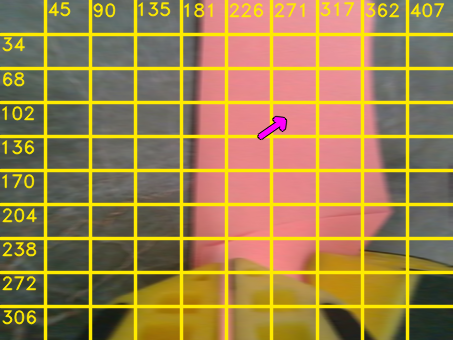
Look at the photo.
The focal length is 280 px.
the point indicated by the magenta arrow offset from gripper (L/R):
Right: 22 millimeters
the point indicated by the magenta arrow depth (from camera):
110 millimeters
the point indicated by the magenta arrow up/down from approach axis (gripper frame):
Up: 42 millimeters
